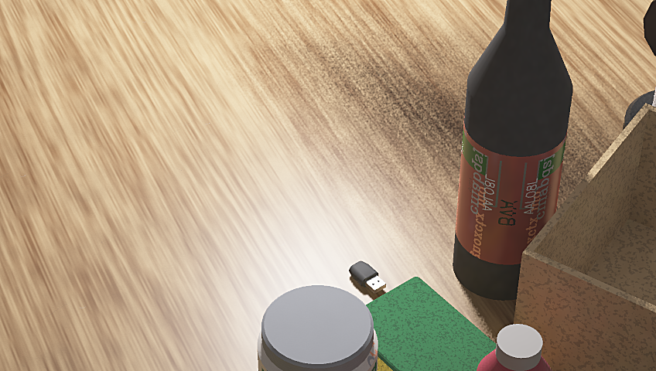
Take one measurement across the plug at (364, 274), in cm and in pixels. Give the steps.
True size ≈ 3.1 cm
Edge pixels: (354, 264), (380, 290)
Apparent size = sqrt((380 - 354)^2 + (290 - 264)^2) = 37 px
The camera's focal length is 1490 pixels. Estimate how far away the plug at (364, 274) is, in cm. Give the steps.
Distance = focal length * true size / apparent size = 1490 * 3.1 / 37 = 124.8 cm
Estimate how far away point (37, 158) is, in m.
1.30
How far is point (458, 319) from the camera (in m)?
1.11
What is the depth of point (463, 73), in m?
1.38
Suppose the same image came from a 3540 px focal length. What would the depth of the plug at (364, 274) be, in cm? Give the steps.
Distance = focal length * true size / apparent size = 3540 * 3.1 / 37 = 296.6 cm
